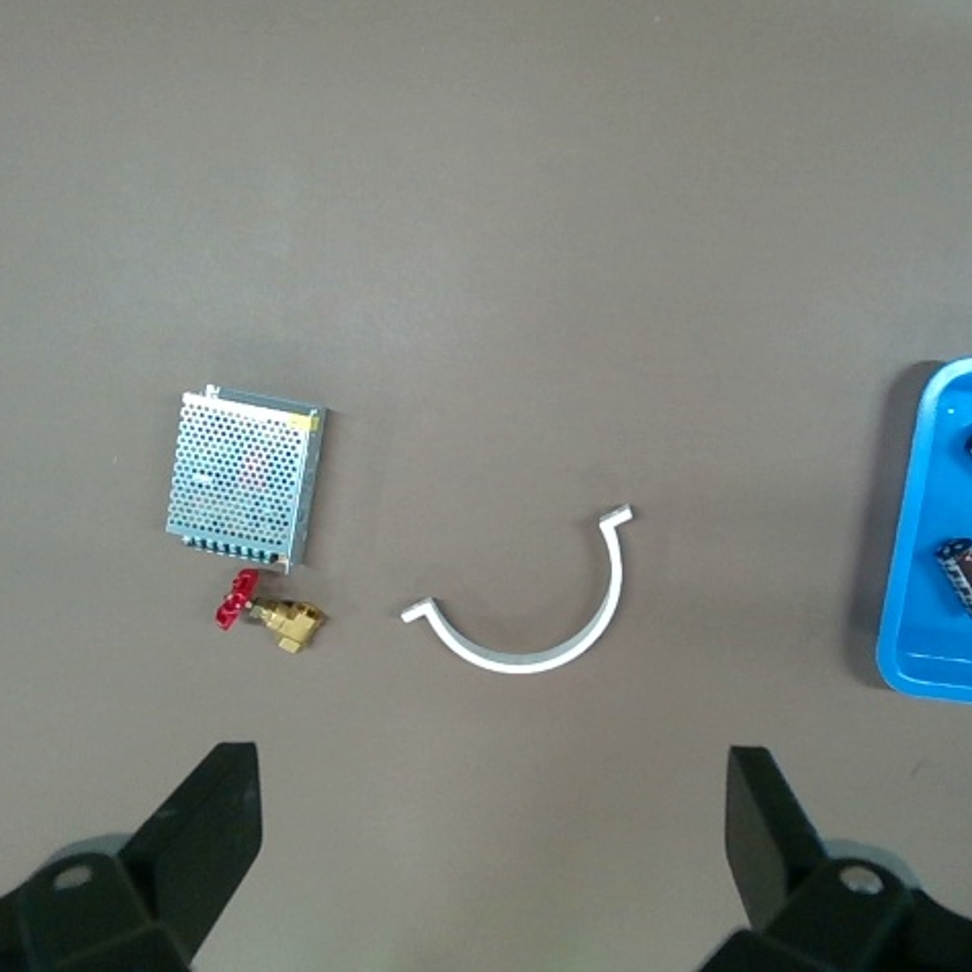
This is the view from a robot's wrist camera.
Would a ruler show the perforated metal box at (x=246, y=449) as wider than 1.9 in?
yep
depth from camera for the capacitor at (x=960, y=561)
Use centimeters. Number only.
60.3
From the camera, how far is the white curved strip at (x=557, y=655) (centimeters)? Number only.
62.7
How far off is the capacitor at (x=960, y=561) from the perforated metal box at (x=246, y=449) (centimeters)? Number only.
55.0
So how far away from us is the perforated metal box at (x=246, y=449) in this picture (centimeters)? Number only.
59.8
